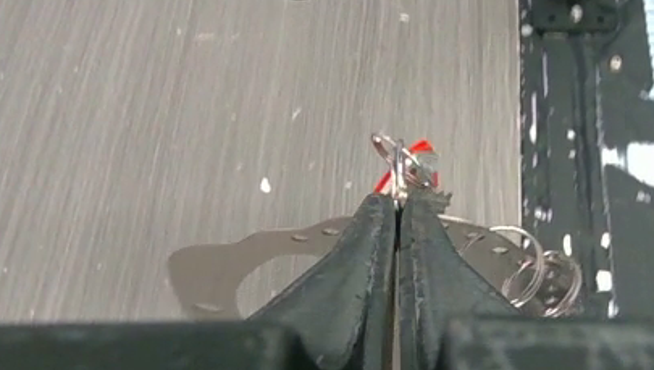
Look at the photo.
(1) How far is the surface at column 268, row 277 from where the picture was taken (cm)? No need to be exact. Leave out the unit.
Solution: 51
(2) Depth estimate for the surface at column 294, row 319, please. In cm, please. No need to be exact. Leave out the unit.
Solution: 8
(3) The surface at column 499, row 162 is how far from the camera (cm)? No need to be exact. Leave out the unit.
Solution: 52
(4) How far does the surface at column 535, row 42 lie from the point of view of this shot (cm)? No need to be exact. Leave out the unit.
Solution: 55
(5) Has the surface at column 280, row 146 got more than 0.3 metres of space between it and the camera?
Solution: yep
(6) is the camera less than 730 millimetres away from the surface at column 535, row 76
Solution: yep
